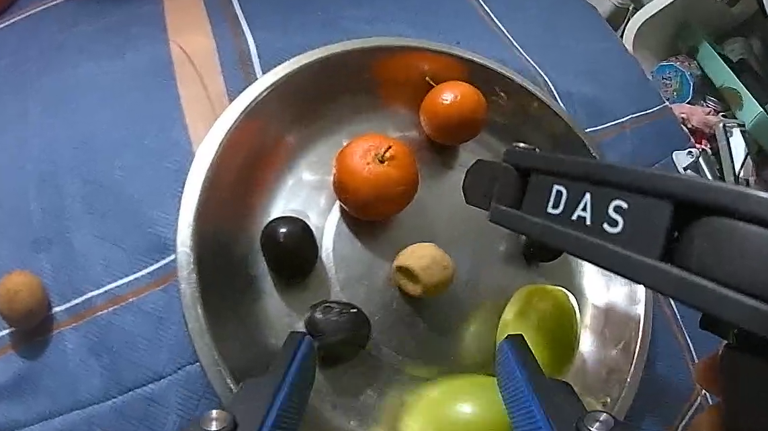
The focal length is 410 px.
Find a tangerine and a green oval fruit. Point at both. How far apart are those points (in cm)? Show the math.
Tangerine: at (377, 179), depth ~ 17.5 cm
Green oval fruit: at (452, 424), depth ~ 13.7 cm
Offset in the image plane ~ 9.6 cm
Depth offset = 17.5 - 13.7 = 3.8 cm
Distance = sqrt(offset in the image plane**2 + depth offset**2) = sqrt(9.6**2 + 3.8**2) = 10.3 cm
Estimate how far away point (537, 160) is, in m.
0.083
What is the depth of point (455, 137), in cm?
21.7
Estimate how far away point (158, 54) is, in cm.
19.1
